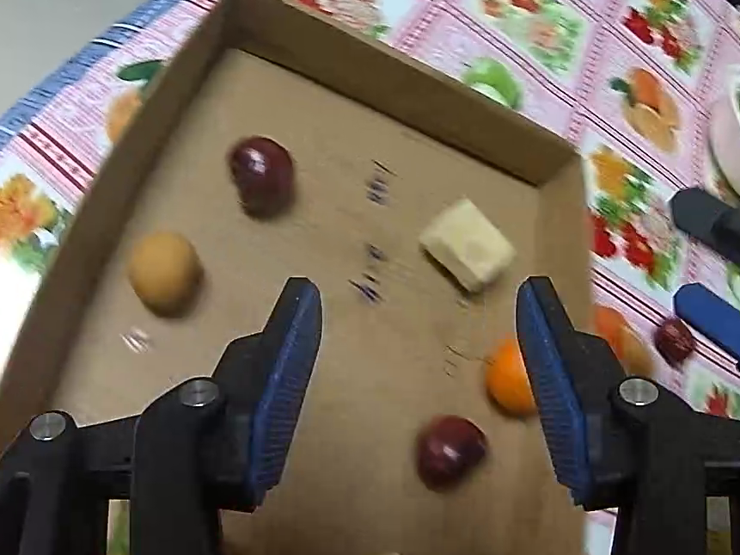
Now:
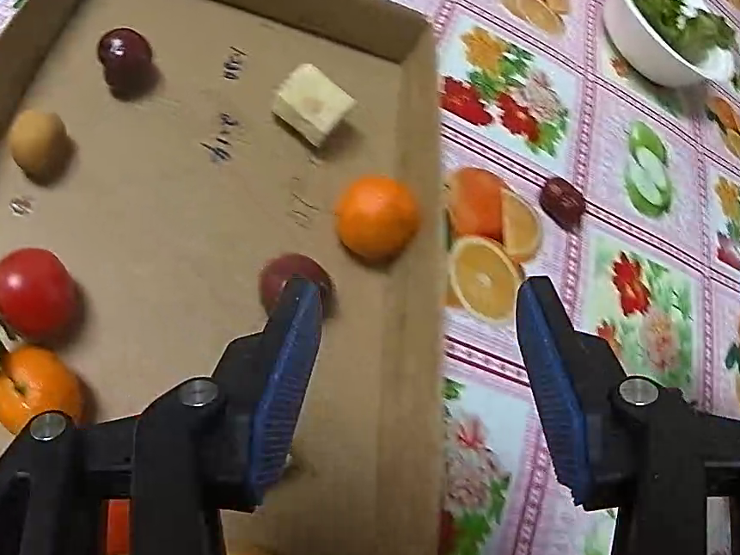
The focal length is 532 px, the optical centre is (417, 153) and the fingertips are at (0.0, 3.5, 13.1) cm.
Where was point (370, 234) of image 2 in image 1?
[521, 391]
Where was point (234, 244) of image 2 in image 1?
[385, 397]
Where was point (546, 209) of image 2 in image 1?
[660, 349]
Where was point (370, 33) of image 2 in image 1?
[515, 155]
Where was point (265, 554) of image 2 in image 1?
out of view
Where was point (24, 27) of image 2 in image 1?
[148, 126]
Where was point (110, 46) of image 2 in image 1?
[248, 158]
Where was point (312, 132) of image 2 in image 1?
[467, 276]
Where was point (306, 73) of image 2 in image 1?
[464, 211]
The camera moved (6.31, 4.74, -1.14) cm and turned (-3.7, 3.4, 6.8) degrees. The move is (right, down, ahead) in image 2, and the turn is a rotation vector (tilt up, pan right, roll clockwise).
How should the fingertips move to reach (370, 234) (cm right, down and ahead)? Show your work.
In image 1: (521, 391)
Lens distortion: too large to triangulate
Estimated depth ≈ 22.0 cm
Right of the camera = (x − centre x) × depth / focal length = (370 − 417) × 22.0 / 532 = -1.9 cm
Down from the camera = (y − centre y) × depth / focal length = (234 − 153) × 22.0 / 532 = 3.3 cm
Offset = (right, down, depth) − fingertips = (-1.9, 3.3, 22.0) − (0.0, 3.5, 13.1) = (-1.9, -0.2, 8.9) cm
Is that point where the fingertips would close? no
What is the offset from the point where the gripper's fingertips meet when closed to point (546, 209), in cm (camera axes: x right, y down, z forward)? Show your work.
In image 1: (660, 349)
Lens distortion: too large to triangulate
Estimated depth ≈ 30.6 cm
Right of the camera ≈ 7.6 cm
Down from the camera ≈ 3.3 cm
Offset = (right, down, depth) − fingertips = (7.6, 3.3, 30.6) − (0.0, 3.5, 13.1) = (7.6, -0.2, 17.5) cm
Is that point where the fingertips would close? no
